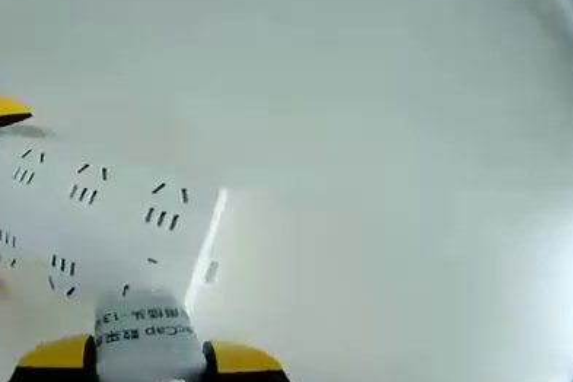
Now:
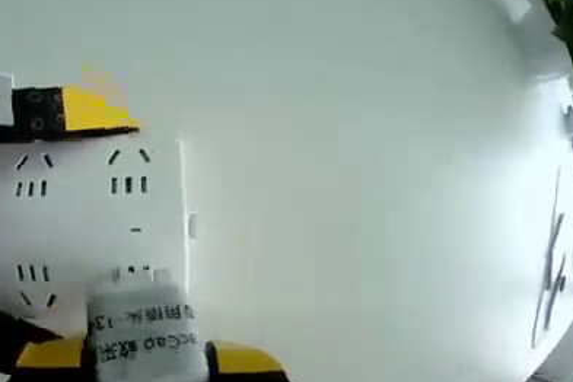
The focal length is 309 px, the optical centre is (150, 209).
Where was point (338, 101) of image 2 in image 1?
[392, 127]
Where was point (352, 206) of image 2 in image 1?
[390, 236]
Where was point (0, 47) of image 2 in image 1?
[86, 45]
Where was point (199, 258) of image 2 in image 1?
[229, 257]
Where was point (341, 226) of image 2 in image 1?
[376, 254]
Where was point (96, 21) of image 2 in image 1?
[172, 30]
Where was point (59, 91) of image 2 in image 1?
moved
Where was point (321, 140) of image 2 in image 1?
[368, 164]
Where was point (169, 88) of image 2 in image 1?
[228, 97]
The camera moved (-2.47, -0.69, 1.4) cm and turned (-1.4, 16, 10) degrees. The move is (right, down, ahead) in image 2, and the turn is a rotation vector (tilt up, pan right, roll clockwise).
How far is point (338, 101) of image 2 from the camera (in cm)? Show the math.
Match in image 1: (392, 127)
Lens distortion: too large to triangulate
Depth ≈ 15.6 cm
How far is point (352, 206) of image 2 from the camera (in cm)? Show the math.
Match in image 1: (390, 236)
Lens distortion: too large to triangulate
Depth ≈ 15.3 cm
